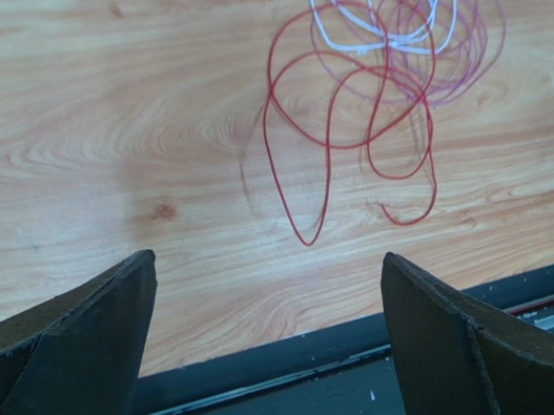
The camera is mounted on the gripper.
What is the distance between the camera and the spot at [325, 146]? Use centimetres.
It's roughly 35.6 centimetres from the lens.
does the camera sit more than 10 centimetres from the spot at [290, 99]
Yes
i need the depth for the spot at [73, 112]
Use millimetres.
Roughly 305 millimetres from the viewpoint.
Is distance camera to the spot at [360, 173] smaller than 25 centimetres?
No
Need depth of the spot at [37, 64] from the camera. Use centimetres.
Maybe 29.7 centimetres.
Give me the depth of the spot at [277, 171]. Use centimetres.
I'd estimate 34.7 centimetres.
